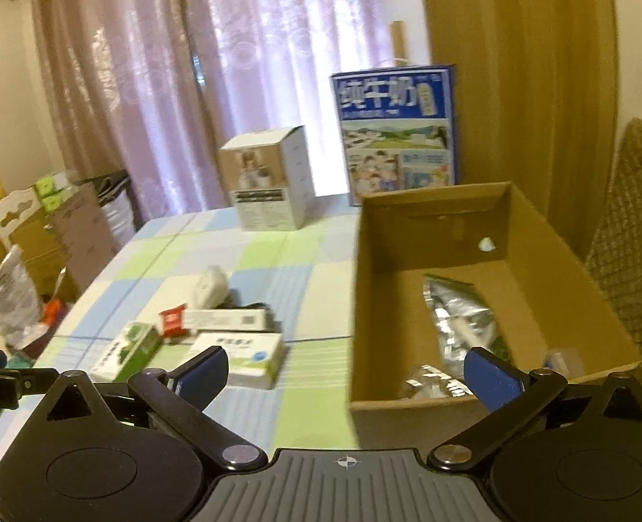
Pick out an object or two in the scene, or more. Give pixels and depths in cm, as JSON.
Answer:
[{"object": "red packet", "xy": [173, 319], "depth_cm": 49.7}, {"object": "blue milk carton", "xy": [396, 127], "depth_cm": 60.5}, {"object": "white adapter", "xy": [210, 286], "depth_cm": 50.5}, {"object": "long white box", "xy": [227, 318], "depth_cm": 45.1}, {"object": "white product box", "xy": [270, 185], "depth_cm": 65.8}, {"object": "green box", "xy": [127, 352], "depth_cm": 43.6}]

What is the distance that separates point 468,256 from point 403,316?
0.144 metres

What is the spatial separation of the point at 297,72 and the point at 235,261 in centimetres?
108.3

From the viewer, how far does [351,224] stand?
68.3 cm

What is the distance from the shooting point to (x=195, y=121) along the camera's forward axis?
1477mm

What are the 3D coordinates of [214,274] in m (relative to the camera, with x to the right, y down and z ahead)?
(-0.157, 0.020, 0.517)

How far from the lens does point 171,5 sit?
1191mm

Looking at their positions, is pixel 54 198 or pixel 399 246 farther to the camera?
pixel 54 198

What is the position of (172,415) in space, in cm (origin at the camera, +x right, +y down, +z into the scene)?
(-3.2, 3.3, 6.9)

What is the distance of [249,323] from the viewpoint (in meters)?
0.442

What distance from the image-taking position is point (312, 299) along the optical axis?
514mm

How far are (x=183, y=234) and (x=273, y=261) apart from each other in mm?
285

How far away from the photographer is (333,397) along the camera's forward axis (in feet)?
1.196

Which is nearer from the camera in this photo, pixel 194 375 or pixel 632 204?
pixel 194 375

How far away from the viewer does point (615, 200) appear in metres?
0.622

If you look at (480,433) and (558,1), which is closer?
(480,433)

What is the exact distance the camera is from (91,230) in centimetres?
128.2

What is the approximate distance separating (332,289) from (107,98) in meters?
1.654
